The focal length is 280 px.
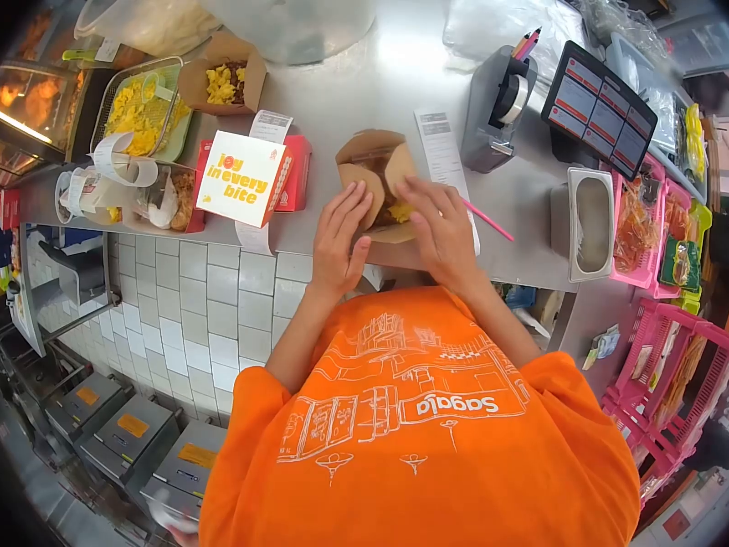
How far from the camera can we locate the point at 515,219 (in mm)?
490

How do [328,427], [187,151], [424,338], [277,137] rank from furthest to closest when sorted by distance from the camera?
1. [187,151]
2. [277,137]
3. [424,338]
4. [328,427]

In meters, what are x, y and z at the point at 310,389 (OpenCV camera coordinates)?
(-0.057, 0.119, 0.269)

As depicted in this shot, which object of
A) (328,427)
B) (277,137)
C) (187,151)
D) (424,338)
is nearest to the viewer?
(328,427)

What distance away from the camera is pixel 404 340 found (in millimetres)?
306

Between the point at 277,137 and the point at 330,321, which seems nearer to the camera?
the point at 277,137

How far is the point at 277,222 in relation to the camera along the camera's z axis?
0.43m

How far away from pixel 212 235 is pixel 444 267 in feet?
1.25

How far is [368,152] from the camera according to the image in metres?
0.35

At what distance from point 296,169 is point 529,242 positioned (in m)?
0.43

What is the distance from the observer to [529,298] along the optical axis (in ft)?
3.54

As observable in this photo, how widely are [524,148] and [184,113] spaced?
62.9 centimetres

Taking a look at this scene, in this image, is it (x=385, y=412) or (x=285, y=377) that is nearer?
(x=385, y=412)

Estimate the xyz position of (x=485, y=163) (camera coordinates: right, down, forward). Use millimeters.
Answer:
(180, -165, 367)

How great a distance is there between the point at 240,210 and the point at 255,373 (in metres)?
0.20

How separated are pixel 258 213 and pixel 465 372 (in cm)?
29.8

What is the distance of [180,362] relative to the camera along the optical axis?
136.2cm

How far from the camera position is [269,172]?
0.31 meters

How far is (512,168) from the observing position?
46.0cm

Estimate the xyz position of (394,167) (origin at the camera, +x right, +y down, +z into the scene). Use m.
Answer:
(0.038, -0.135, 0.338)

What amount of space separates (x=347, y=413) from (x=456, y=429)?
0.311ft

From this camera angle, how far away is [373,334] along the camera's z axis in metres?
0.34

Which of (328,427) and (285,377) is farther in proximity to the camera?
(285,377)
